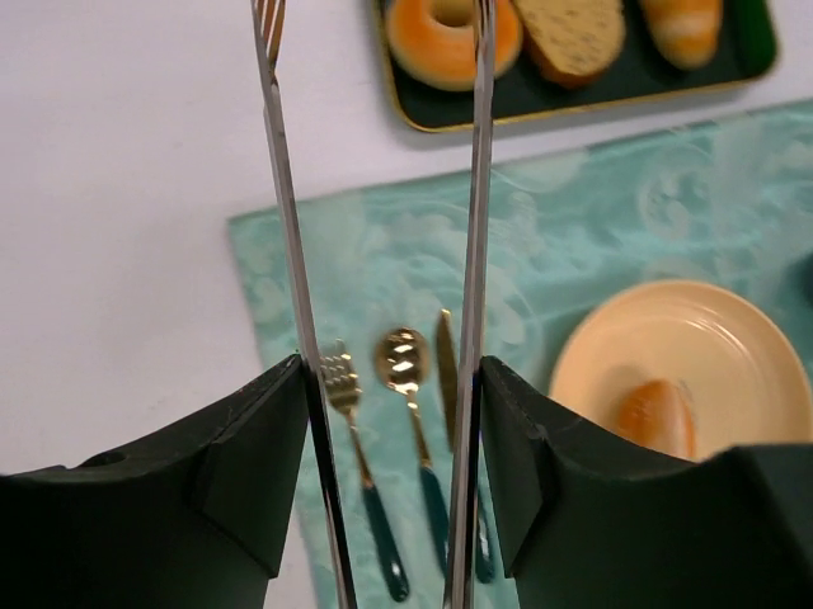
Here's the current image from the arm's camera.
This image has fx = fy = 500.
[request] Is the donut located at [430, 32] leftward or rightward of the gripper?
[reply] right
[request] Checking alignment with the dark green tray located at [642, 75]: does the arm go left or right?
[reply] right
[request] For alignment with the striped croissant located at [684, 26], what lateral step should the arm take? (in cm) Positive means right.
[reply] +21.7
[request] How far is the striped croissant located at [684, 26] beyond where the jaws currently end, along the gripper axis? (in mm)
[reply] 325
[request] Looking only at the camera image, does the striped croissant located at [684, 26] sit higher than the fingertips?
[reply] yes
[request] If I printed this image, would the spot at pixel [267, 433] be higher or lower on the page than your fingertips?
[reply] lower
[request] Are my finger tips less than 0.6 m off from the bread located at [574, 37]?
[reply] yes
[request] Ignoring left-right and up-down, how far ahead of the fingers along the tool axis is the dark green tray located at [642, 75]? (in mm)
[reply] 320
